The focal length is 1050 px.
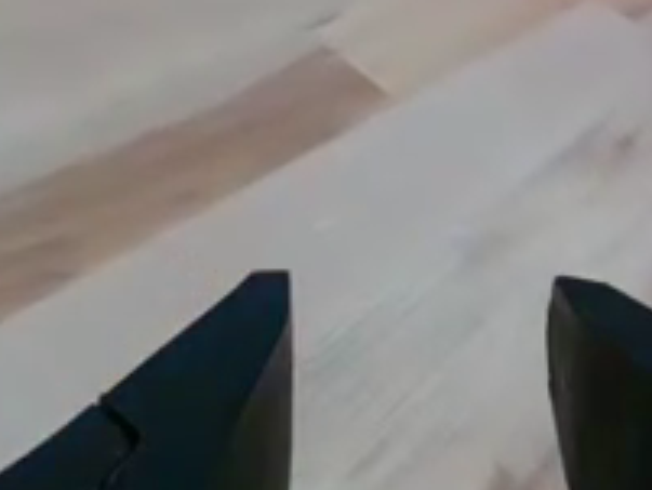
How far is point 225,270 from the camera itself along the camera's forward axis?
0.808ft

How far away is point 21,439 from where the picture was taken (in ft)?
0.654

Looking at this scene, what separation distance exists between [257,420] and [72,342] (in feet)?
0.471

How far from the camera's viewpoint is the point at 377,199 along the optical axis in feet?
0.930

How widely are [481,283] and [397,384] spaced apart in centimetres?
4.7

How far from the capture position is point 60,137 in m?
0.256

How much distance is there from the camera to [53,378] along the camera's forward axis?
0.211m

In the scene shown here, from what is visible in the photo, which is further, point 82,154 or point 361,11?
point 361,11

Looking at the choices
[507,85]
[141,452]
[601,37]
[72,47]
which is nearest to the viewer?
[141,452]

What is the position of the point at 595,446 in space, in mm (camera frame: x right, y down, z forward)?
(23, 17, 93)

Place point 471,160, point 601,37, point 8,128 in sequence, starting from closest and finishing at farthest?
point 8,128
point 471,160
point 601,37

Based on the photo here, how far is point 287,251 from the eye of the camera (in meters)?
0.258

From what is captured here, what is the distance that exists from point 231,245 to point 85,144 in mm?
45

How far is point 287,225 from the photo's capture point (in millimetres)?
264

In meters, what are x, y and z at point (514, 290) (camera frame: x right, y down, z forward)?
(0.049, 0.011, 0.278)

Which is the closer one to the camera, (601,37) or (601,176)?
(601,176)

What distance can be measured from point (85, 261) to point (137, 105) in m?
0.058

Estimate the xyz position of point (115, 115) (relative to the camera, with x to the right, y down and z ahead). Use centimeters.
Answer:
(-5.4, -3.4, 26.9)

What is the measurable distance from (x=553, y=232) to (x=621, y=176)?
4.8 centimetres

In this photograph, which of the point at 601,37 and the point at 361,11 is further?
the point at 601,37

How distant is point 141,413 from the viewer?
7.5 centimetres

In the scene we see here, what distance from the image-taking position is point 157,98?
28.0 cm
